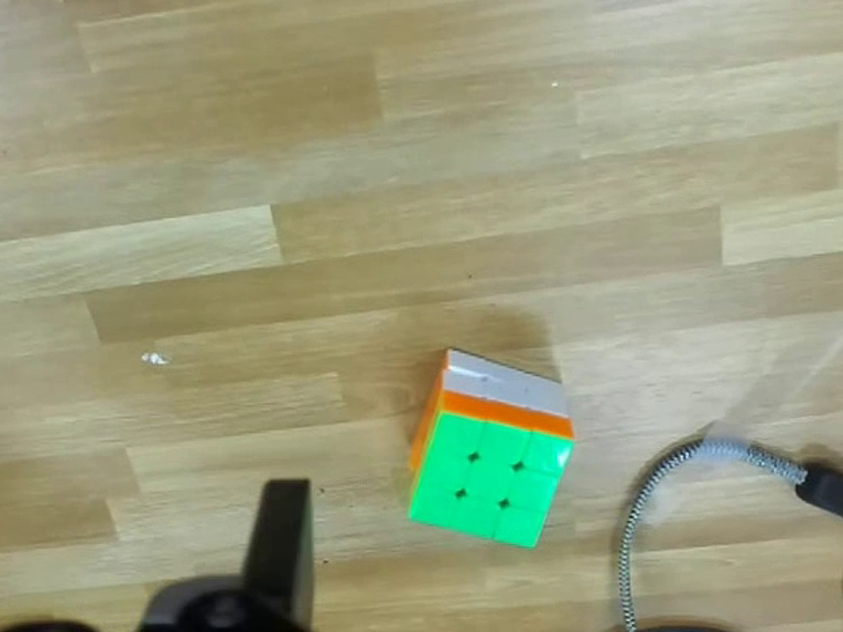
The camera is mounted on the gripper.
Would you say the cube at [493, 443] is wider than 0.1 m? Write 1 for yes and 0 for no.
=> 0
What is the depth value of the cube at [493, 443]? [meters]
=> 0.392
